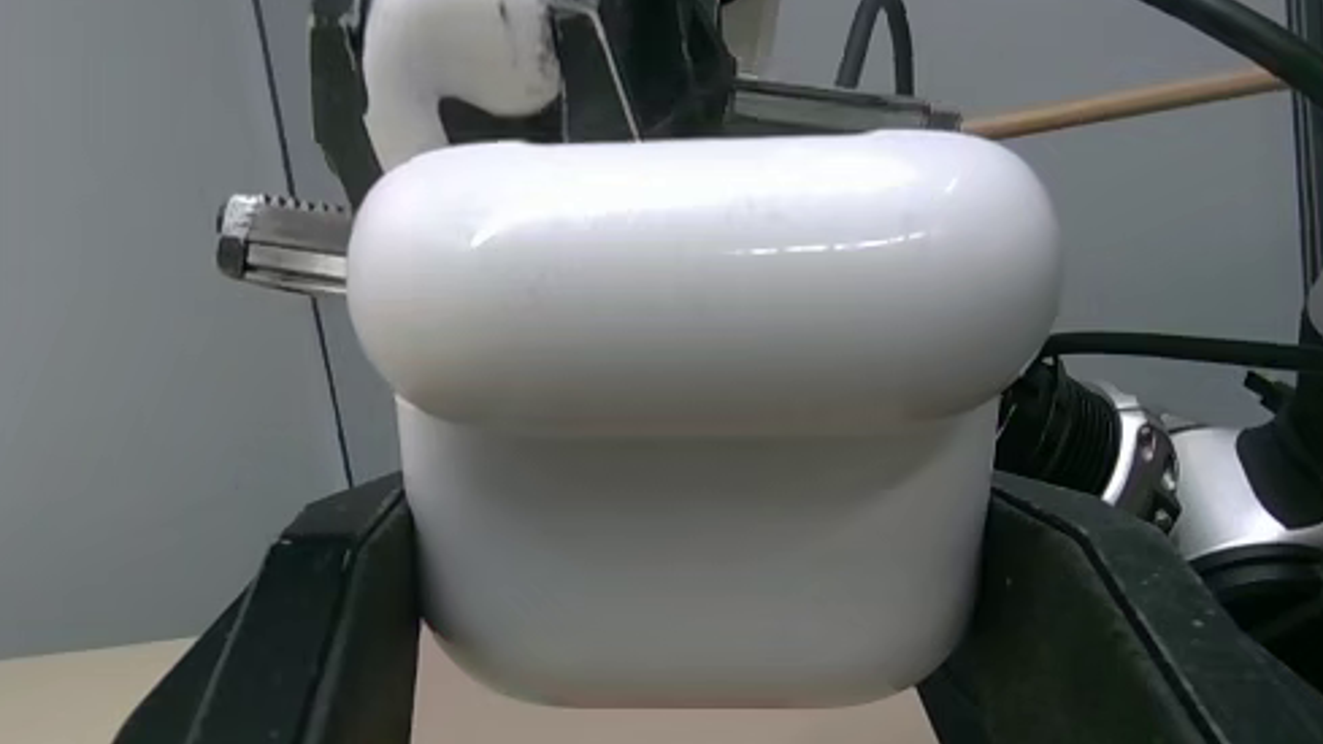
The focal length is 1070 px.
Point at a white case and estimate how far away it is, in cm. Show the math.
Pixel: (704, 434)
Edges: (400, 434), (998, 414)
Apparent size = √((998 - 400)² + (434 - 414)²) = 598 px
Actual size ≈ 4.7 cm
Distance = focal length × actual size / apparent size = 1070 × 4.7 / 598 = 8.4 cm
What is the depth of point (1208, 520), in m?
0.292
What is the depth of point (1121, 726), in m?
0.067
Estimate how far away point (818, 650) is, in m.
0.088
